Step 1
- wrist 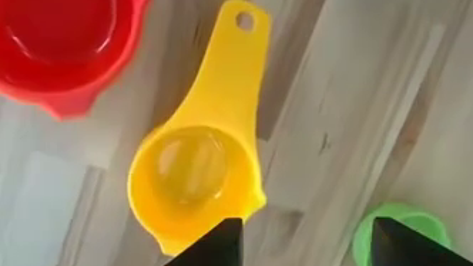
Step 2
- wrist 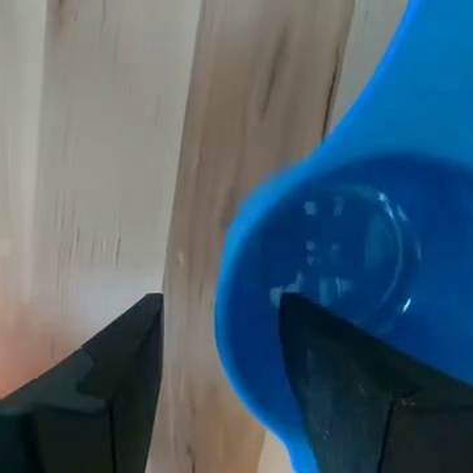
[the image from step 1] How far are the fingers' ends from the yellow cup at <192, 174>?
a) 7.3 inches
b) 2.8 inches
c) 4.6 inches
a) 7.3 inches
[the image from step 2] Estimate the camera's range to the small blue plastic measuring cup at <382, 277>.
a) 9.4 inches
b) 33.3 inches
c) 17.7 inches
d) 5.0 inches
d) 5.0 inches
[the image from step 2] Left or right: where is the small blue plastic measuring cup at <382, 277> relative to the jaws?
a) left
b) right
b) right
